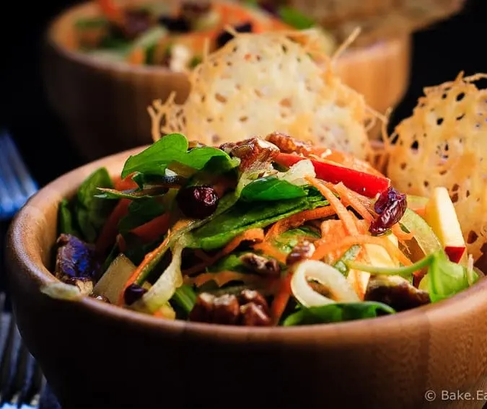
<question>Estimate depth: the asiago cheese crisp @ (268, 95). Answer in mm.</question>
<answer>Approx. 475mm.</answer>
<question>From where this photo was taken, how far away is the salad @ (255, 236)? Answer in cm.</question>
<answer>Approx. 36.8cm.</answer>
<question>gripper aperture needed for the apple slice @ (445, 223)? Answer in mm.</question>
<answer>Approx. 9mm.</answer>
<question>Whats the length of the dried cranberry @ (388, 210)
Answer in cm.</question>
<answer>Approx. 1.5cm.</answer>
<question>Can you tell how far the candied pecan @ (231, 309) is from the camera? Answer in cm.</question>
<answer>Approx. 33.9cm.</answer>
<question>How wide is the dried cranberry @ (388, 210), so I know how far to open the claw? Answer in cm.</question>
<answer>Approx. 0.9cm.</answer>
